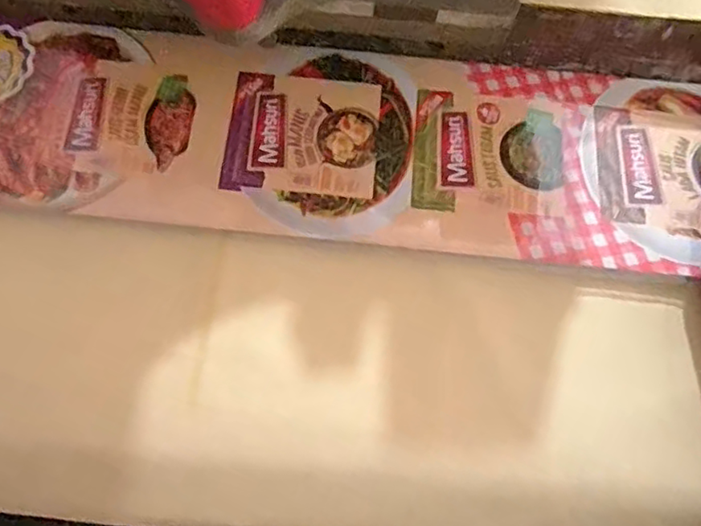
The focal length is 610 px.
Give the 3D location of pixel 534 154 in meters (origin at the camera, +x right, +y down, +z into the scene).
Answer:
(0.107, -0.064, 0.353)

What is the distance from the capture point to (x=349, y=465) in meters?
0.328

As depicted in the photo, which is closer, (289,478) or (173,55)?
(289,478)

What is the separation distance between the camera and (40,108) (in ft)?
1.147

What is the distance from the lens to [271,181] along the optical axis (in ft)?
1.125

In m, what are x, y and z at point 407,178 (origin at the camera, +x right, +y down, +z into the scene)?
(0.032, -0.049, 0.347)

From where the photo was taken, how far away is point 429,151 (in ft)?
1.153

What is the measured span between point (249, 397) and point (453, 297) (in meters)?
0.120

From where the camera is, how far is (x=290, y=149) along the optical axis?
0.348 meters

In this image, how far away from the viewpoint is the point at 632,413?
13.25 inches

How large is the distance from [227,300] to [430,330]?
11.0cm

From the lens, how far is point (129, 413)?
1.083 feet

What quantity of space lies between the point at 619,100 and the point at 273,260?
0.229 metres

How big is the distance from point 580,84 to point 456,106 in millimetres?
79

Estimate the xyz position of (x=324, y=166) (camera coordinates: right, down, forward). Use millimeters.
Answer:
(-15, -56, 347)

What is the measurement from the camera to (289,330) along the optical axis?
1.093 ft

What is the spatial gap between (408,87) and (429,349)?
15.5 cm

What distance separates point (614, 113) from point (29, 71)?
355 mm

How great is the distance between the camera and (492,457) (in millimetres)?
330
